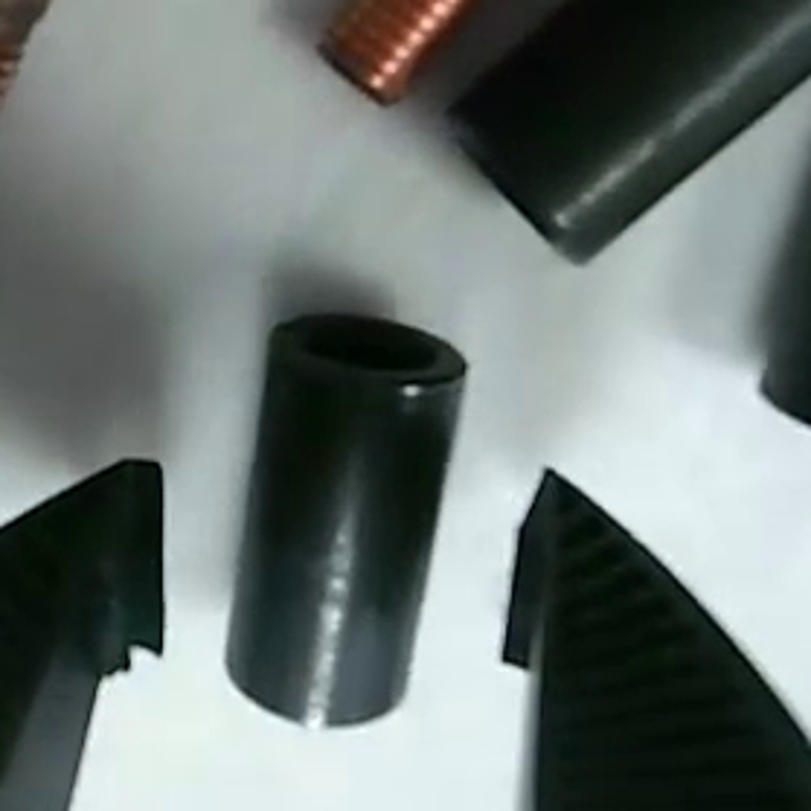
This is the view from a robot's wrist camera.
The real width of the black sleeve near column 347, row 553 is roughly 1.7 cm.
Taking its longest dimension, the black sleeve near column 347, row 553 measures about 3.8 cm.
